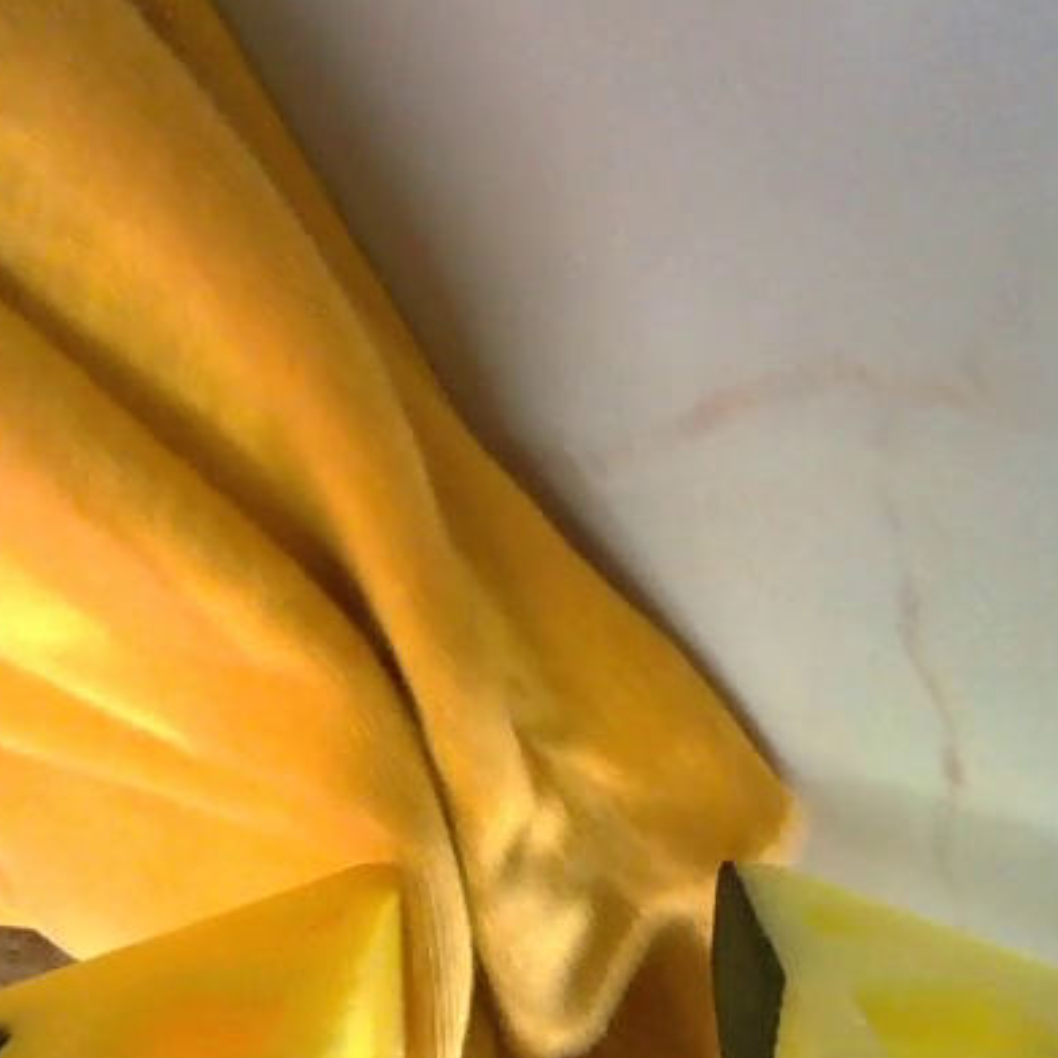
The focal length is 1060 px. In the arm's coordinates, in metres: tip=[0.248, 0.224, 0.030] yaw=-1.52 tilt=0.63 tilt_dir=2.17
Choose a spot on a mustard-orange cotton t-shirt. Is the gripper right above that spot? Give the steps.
Mustard-orange cotton t-shirt: pixel (106, 511)
Spot straight below the gripper: (574, 916)
Error right in the image ≈ -0.037 m
Error up in the image ≈ 0.036 m
Image right, in the arm's axes = (cos(yaw), sin(yaw)) = (cos(-1.52), sin(-1.52)) = (0.051, -0.999)
Image up, in the arm's axes = (-sin(yaw), cos(yaw)) = (0.999, 0.051)
Move = error right · image right + error up · image up = -0.037 · (0.051, -0.999) + 0.036 · (0.999, 0.051) = (0.034, 0.039) m
New position = tip + move = (0.248, 0.224) + (0.034, 0.039) = (0.282, 0.263) m
Length of the move = √(0.034² + 0.039²) = 0.052 m
Lined up (within 0.02 m)? 0.052 ≥ 0.02, so no
